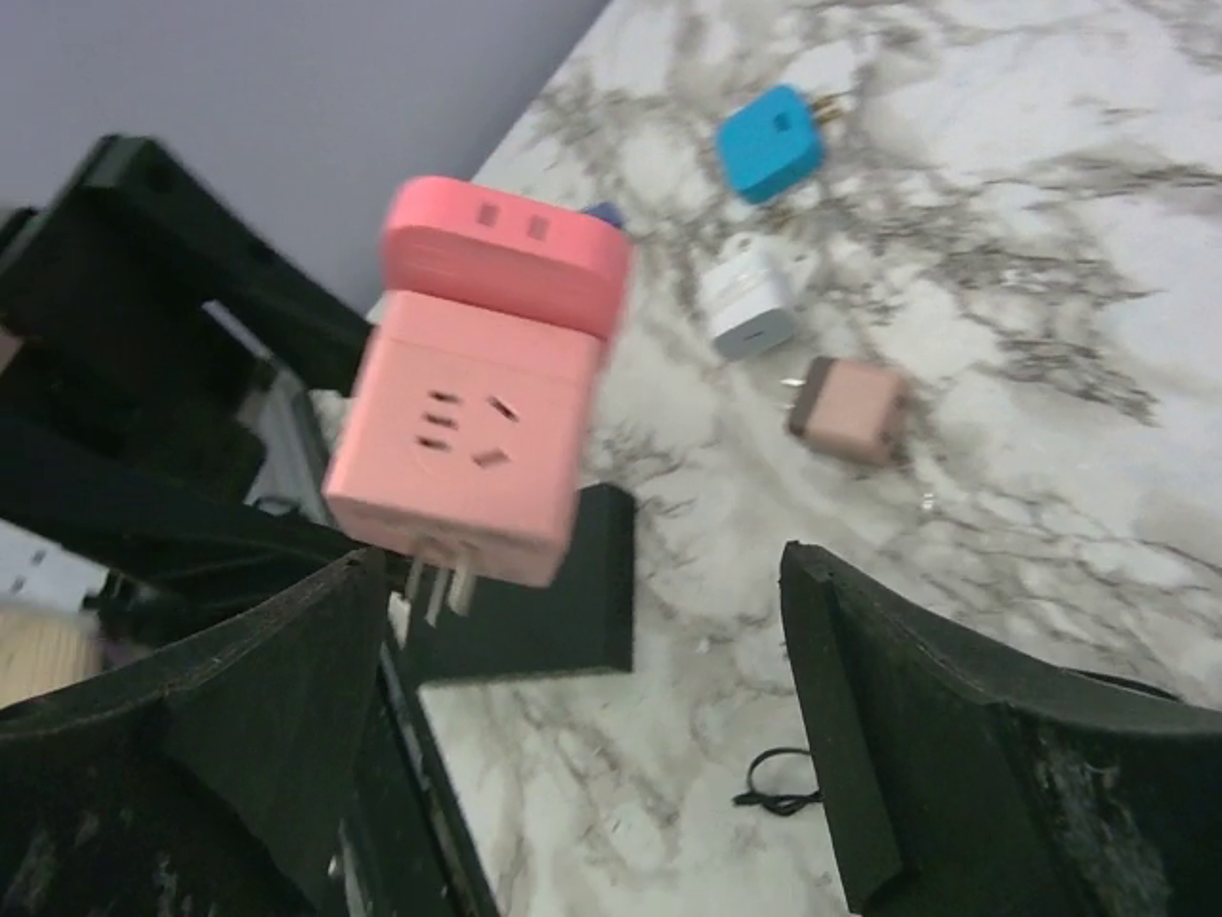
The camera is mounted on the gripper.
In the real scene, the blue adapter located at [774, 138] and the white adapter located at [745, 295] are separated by 0.126 metres, point to point.
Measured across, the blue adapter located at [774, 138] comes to 0.074 metres.
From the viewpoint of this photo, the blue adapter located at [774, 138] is 0.435 metres away.
